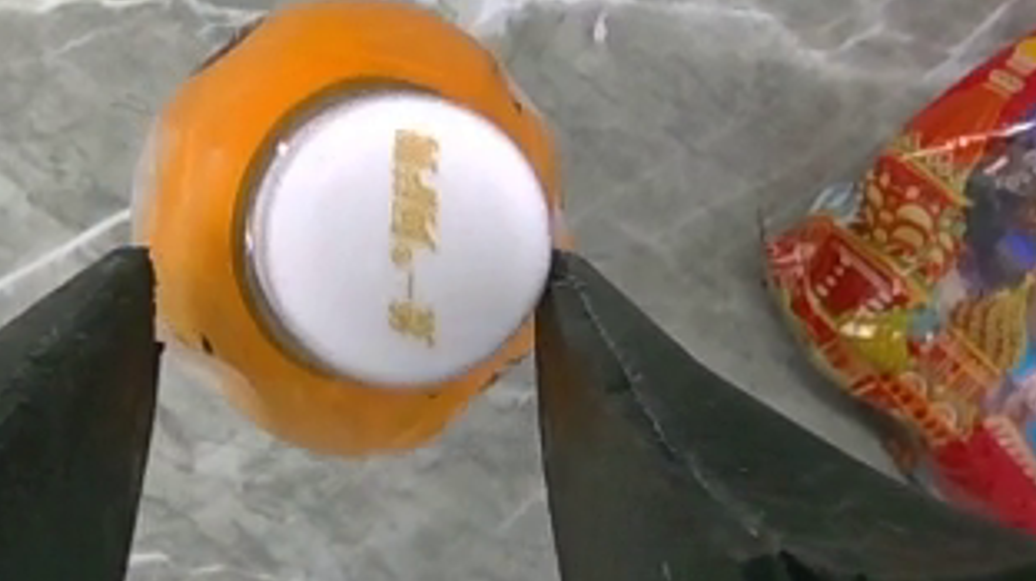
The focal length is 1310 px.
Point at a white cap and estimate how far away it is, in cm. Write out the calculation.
Location: (403, 214)
Endpoints: (265, 173), (533, 307)
Apparent size = √((533 − 265)² + (307 − 173)²) = 300 px
Physical size ≈ 3.1 cm
Depth = focal length × physical size / apparent size = 1310 × 3.1 / 300 = 13.5 cm
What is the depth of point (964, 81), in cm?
33.7
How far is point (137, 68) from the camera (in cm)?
34.3
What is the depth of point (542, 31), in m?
0.358
